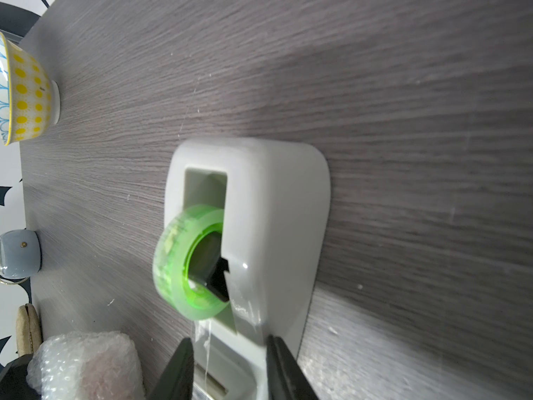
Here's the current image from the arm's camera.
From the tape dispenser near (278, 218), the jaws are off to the left as seen in the photo.
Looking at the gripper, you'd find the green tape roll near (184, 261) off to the left in this shot.
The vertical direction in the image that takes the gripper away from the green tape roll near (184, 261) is down.
